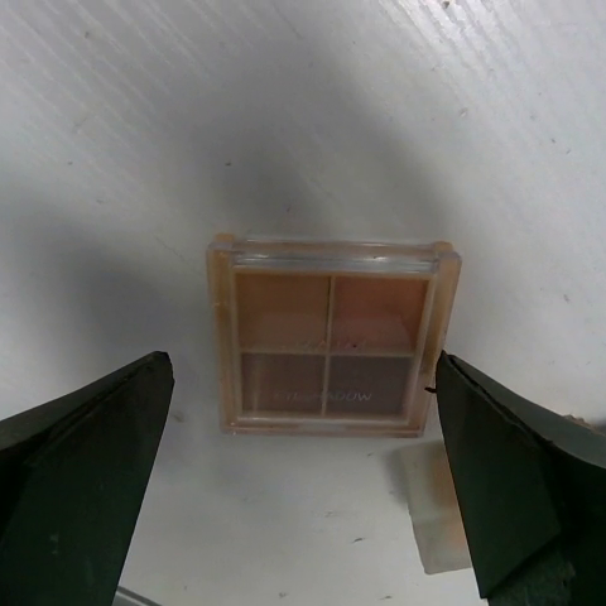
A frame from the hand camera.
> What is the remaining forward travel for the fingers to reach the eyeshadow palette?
9 mm
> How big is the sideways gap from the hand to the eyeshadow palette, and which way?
right: 9 mm
